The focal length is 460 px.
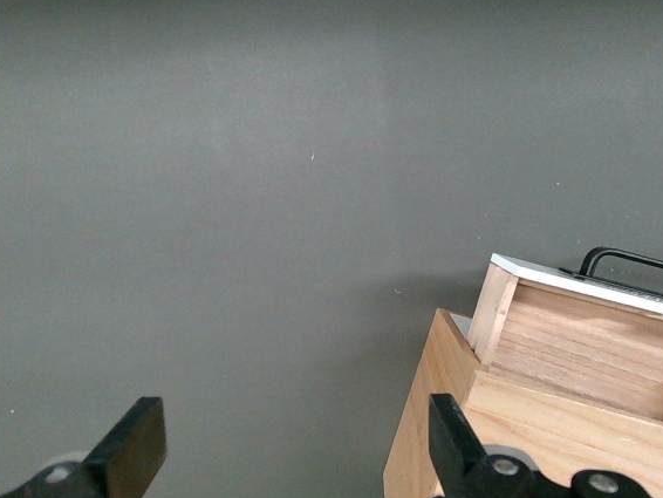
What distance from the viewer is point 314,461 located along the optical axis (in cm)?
64.2

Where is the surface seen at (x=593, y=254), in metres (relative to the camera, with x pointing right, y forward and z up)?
(0.242, 0.420, -0.005)

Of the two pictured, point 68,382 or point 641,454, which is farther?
point 68,382

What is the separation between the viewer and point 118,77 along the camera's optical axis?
0.57 meters

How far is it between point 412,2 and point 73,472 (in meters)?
0.57

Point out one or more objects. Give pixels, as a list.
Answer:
- box (534,448)

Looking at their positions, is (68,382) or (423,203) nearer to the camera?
(423,203)

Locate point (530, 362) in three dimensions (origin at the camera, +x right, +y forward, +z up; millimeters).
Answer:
(205, 469, -118)

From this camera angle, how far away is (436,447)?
140 mm

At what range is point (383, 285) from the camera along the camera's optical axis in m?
0.59

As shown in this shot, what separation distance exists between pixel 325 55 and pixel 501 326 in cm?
37.4

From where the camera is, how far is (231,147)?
578 mm

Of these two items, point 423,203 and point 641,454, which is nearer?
point 641,454

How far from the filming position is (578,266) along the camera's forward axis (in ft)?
1.89

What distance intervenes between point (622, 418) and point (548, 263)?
0.23 metres

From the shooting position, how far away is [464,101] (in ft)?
1.81

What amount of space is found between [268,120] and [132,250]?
253mm

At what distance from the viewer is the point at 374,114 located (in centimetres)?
56.1
